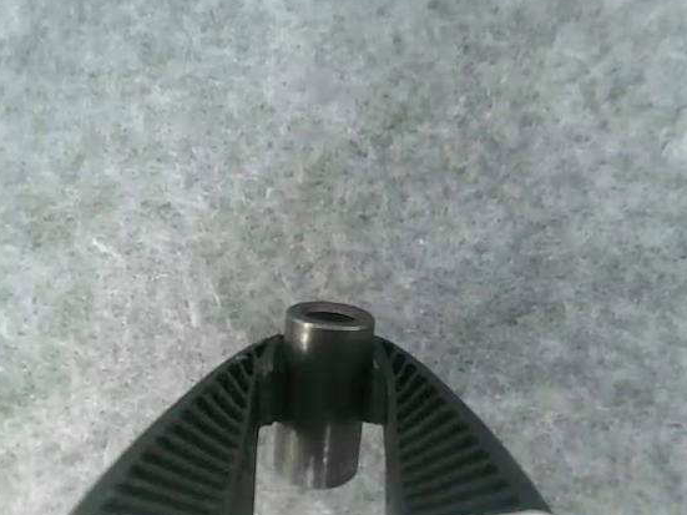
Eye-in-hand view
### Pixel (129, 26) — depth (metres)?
~0.154 metres.

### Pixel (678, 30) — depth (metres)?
~0.128 metres.

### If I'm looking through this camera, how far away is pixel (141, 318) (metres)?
~0.154 metres.

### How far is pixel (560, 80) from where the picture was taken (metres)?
~0.133 metres.

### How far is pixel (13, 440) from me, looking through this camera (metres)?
~0.162 metres.

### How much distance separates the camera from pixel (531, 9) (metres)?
~0.134 metres.

